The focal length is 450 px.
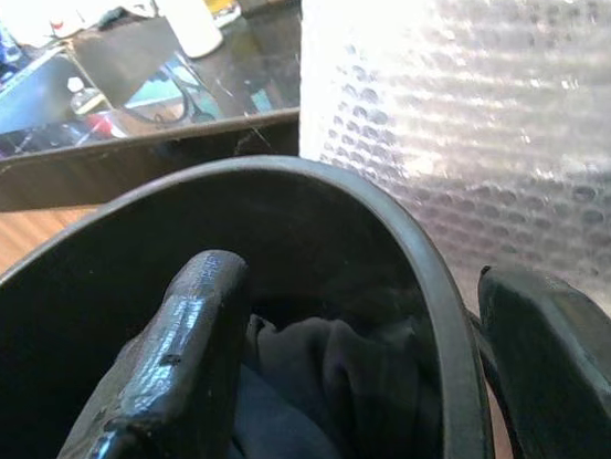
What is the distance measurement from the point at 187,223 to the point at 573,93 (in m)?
0.215

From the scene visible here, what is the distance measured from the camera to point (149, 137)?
509 mm

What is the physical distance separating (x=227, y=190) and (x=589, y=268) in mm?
181

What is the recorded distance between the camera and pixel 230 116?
45.9cm

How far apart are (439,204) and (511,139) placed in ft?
0.148

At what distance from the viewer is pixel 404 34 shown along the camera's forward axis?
0.533ft

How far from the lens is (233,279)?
86 millimetres

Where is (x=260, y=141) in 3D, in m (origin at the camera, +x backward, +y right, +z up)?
(-0.452, -0.045, 0.088)

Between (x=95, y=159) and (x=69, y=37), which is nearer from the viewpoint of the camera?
(x=95, y=159)

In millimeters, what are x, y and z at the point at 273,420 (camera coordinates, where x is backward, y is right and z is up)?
(-177, -13, -75)

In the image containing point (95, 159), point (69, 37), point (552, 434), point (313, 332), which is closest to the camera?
point (552, 434)

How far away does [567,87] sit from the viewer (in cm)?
13.5

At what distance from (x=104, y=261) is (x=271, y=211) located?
0.387ft

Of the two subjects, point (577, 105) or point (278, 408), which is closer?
point (577, 105)

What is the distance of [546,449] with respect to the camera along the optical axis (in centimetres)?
7.4

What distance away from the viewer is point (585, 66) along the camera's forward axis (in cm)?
13.0

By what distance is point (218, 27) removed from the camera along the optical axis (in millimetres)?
676

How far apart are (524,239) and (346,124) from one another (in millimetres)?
91

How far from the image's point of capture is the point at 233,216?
0.873 ft

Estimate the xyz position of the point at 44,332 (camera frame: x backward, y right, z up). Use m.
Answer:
(-0.283, -0.161, -0.064)

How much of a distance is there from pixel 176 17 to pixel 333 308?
1.645 ft

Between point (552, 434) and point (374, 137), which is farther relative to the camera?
point (374, 137)

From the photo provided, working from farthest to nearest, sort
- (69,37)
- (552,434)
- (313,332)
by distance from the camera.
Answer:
(69,37) → (313,332) → (552,434)
